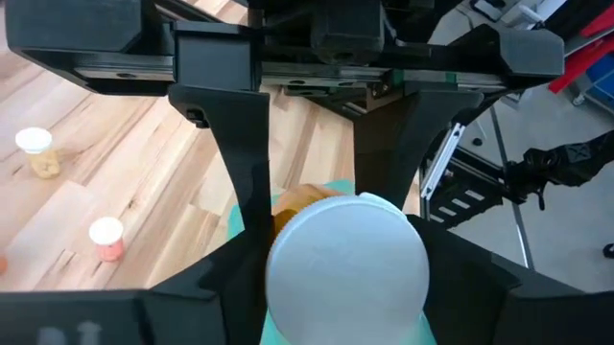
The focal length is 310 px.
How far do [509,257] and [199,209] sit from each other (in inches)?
85.38

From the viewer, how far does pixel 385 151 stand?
127mm

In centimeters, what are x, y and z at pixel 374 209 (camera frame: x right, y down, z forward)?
(1.7, 0.9, 8.0)

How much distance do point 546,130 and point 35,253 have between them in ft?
12.01

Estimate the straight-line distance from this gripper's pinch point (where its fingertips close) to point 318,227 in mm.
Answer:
32

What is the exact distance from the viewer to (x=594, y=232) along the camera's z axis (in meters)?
2.55

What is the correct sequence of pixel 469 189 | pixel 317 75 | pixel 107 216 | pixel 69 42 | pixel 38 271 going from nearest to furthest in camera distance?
pixel 69 42 → pixel 317 75 → pixel 38 271 → pixel 107 216 → pixel 469 189

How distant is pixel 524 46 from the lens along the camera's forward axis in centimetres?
11.2

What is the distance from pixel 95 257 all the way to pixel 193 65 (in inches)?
12.97

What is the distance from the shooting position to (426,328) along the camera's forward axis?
0.38 meters

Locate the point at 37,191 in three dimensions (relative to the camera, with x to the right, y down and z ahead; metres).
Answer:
(-0.299, 0.017, 0.337)

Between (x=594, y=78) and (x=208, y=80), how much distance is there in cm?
454.2

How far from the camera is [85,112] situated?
0.41 m

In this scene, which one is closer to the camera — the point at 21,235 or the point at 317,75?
the point at 317,75

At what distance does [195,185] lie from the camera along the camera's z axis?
1.368 feet

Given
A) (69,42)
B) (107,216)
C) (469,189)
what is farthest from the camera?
(469,189)

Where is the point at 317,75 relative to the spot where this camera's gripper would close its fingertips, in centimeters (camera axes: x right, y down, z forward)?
(-0.7, -5.7, 0.8)

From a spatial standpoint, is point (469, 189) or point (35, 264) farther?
point (469, 189)

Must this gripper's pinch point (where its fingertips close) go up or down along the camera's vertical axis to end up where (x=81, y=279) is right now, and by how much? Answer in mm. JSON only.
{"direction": "down", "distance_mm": 87}

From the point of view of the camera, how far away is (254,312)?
0.08m

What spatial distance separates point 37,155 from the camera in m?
0.31

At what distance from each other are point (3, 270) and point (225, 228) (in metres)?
0.21

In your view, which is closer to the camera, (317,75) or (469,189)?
(317,75)

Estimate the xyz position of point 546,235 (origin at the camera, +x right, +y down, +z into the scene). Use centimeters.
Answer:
(173.3, 43.8, 225.3)

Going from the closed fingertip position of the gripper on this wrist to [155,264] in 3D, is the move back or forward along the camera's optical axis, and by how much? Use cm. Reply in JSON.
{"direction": "forward", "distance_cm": 23.9}

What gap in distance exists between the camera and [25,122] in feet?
1.21

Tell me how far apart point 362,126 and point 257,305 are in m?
0.10
